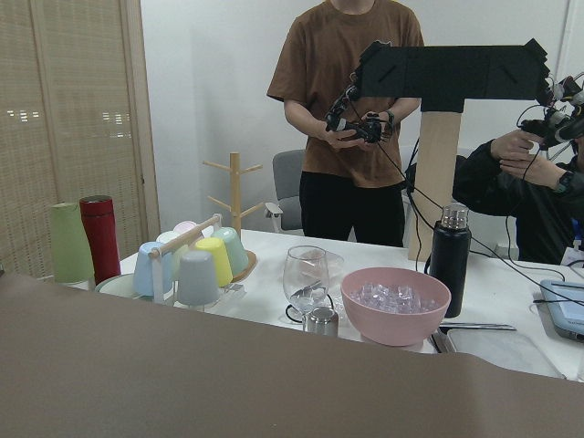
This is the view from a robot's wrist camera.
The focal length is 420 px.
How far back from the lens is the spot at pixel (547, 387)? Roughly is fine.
508 millimeters.
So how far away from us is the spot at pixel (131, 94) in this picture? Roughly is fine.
1870 millimeters.
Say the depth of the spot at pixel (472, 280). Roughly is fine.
1045 millimeters.
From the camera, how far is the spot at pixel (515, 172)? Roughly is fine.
1130 millimeters.
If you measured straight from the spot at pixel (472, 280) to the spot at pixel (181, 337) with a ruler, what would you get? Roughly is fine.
745 millimeters.
